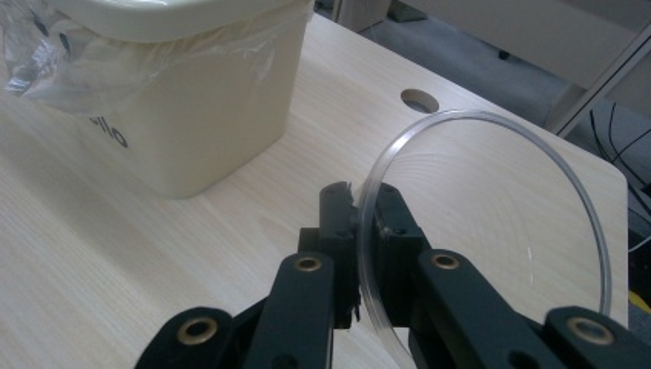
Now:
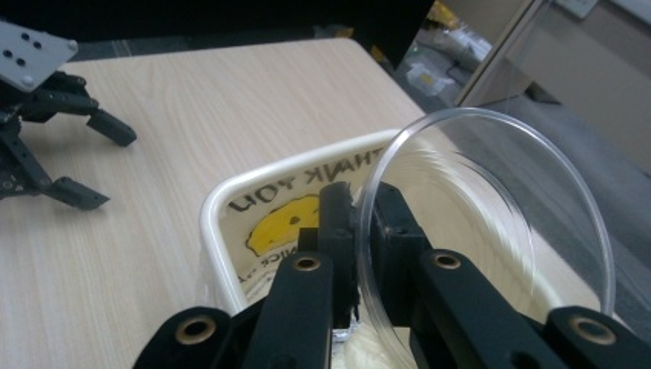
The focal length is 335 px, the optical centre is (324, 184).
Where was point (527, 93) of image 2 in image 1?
[390, 16]
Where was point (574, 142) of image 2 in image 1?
[439, 46]
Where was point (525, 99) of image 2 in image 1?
[390, 21]
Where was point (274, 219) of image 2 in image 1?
out of view
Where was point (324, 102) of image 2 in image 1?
out of view
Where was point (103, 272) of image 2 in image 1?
out of view
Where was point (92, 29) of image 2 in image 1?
out of view
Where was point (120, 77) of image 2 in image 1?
out of view
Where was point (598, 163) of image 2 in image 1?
[462, 58]
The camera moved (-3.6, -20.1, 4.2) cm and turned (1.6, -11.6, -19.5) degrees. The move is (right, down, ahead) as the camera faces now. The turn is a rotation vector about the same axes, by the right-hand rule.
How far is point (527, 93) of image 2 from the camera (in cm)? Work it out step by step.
Same point in image 1: (390, 16)
Lens distortion: small
Without the rotation = (390, 16) rotated by (-1.6, 11.6, 19.5) degrees = (518, 60)
Parallax in y = 60 - 93 = -33 px
Pixels from centre = 60 - 184 = -124 px
Depth = (focal length * move down - pixels from centre * move ahead) / parallax = (335 * (-20.1) - (-124) * 4.2) / (-33) = (-6733.5 - (-520.8)) / (-33) = -6212.7 / (-33) = 188.3 cm
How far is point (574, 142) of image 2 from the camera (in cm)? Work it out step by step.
Same point in image 1: (439, 46)
Lens distortion: small
Without the rotation = (439, 46) rotated by (-1.6, 11.6, 19.5) degrees = (563, 105)
Parallax in y = 105 - 142 = -37 px
Pixels from centre = 105 - 184 = -79 px
Depth = (focal length * move down - pixels from centre * move ahead) / parallax = (335 * (-20.1) - (-79) * 4.2) / (-37) = (-6733.5 - (-331.8)) / (-37) = -6401.7 / (-37) = 173.0 cm
